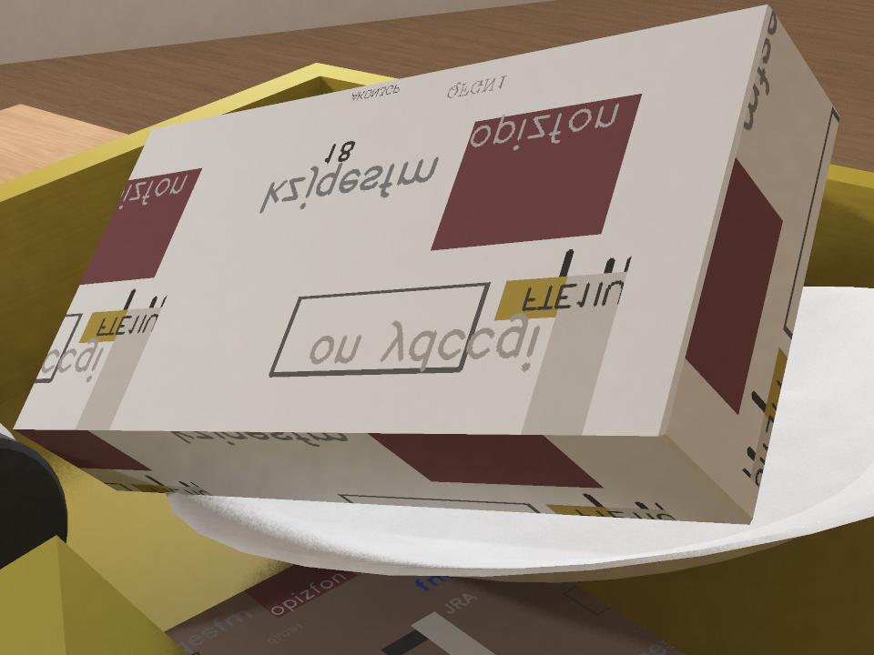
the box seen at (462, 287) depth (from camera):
27 centimeters.
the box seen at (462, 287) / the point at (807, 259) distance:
7 centimeters.
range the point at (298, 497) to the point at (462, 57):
295 centimeters.
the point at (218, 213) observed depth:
34 centimeters.
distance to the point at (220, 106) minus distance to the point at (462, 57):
-264 centimeters.
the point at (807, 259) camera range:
27 centimeters.
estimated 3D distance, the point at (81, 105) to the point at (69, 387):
276 centimeters.
